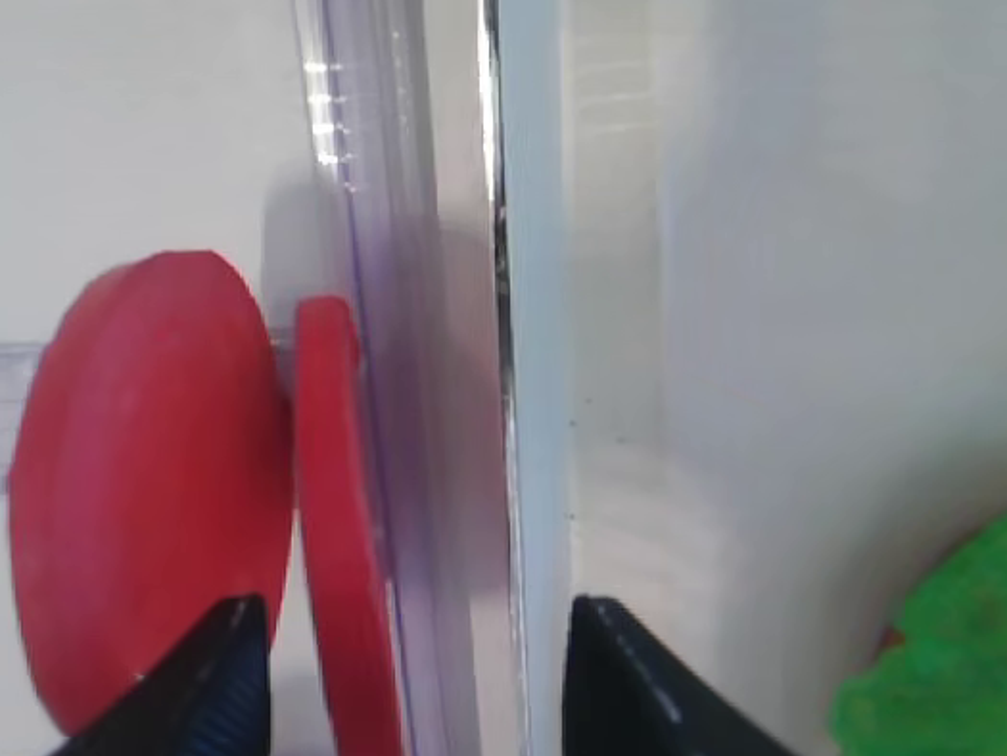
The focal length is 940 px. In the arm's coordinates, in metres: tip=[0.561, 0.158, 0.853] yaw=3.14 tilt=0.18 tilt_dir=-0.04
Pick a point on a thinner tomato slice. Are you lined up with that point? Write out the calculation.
Thinner tomato slice: pixel (350, 632)
Spot straight below the gripper: (416, 634)
Offset right in the picture ≈ -0.007 m
Offset up in the picture ≈ 0.002 m
Picture right, in the arm's axes = (cos(yaw), sin(yaw)) = (cos(3.14), sin(3.14)) = (-1.000, 0.002)
Picture up, in the arm's axes = (-sin(yaw), cos(yaw)) = (-0.002, -1.000)
Move = offset right × picture right + offset up × picture up = -0.007 × (-1.000, 0.002) + 0.002 × (-0.002, -1.000) = (0.007, -0.002) m
Goal = tip + move = (0.561, 0.158) + (0.007, -0.002) = (0.568, 0.156) m
Distance to move = √(0.007² + (-0.002)²) = 0.007 m
Lined up (within 0.02 m)? 0.007 < 0.02, so yes
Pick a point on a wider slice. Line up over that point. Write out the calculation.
Wider slice: pixel (150, 519)
Spot straight below the gripper: (416, 634)
Offset right in the picture ≈ -0.037 m
Offset up in the picture ≈ 0.010 m
Picture right, in the arm's axes = (cos(yaw), sin(yaw)) = (cos(3.14), sin(3.14)) = (-1.000, 0.002)
Picture up, in the arm's axes = (-sin(yaw), cos(yaw)) = (-0.002, -1.000)
Move = offset right × picture right + offset up × picture up = -0.037 × (-1.000, 0.002) + 0.010 × (-0.002, -1.000) = (0.037, -0.010) m
Goal = tip + move = (0.561, 0.158) + (0.037, -0.010) = (0.598, 0.148) m
Distance to move = √(0.037² + (-0.010)²) = 0.038 m
Already lined up (within 0.02 m)? 0.038 ≥ 0.02, so no
